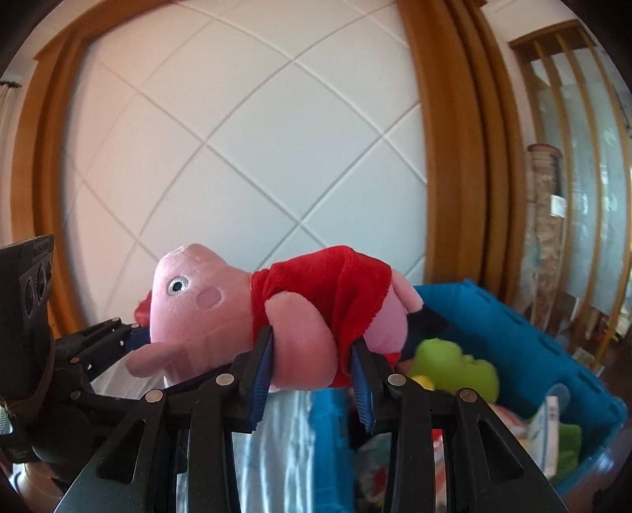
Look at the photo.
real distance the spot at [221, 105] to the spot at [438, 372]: 902 millimeters
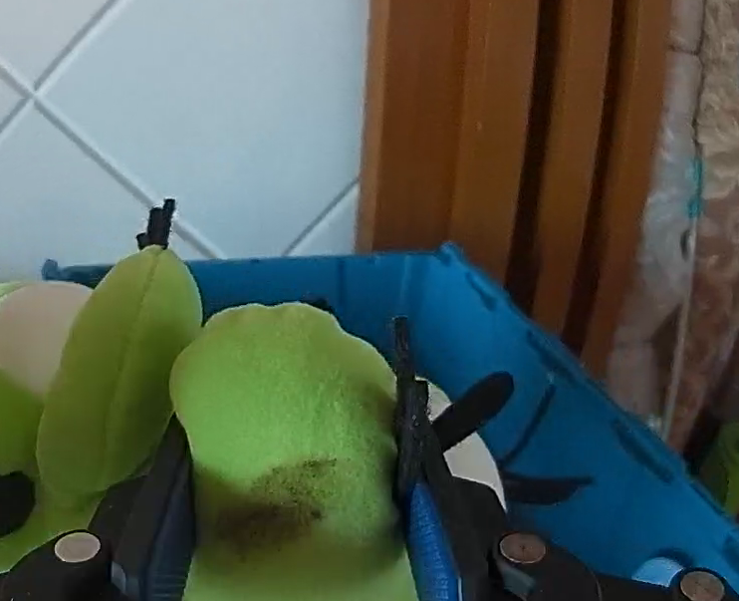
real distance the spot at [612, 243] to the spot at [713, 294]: 281 millimeters
